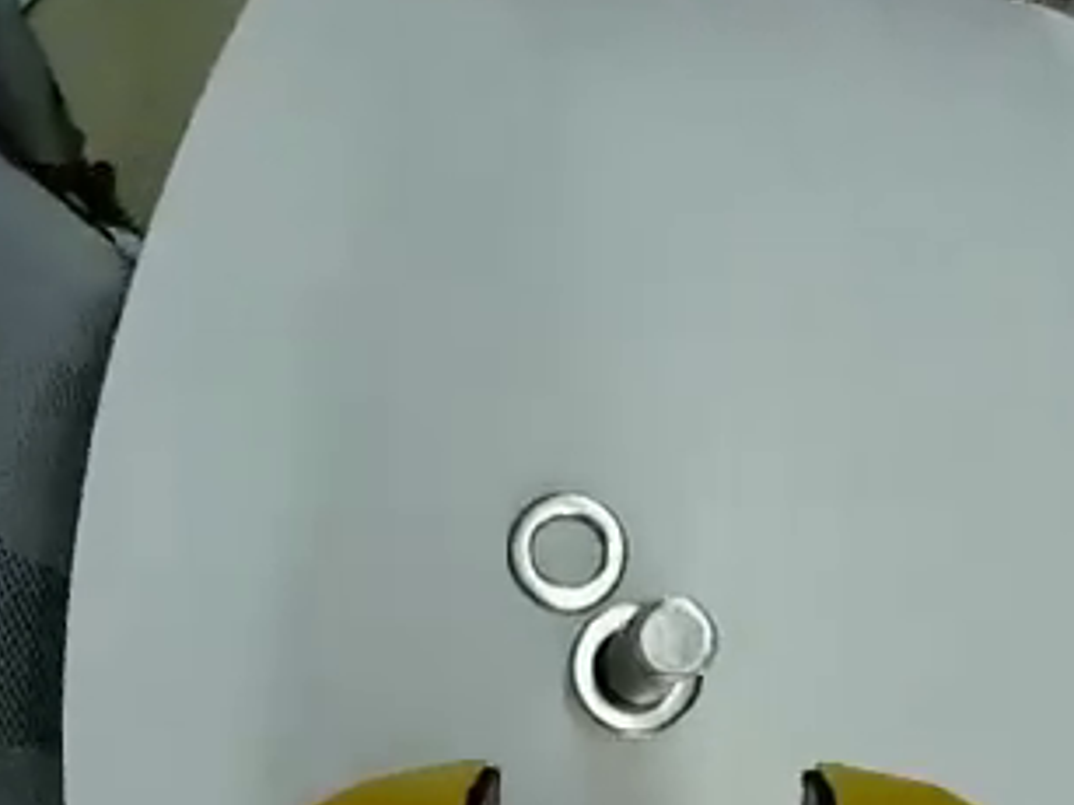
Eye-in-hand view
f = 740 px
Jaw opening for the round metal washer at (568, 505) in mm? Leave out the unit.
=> 35
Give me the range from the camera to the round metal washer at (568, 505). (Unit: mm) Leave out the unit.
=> 229
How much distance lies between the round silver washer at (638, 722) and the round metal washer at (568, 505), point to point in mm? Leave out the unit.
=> 71
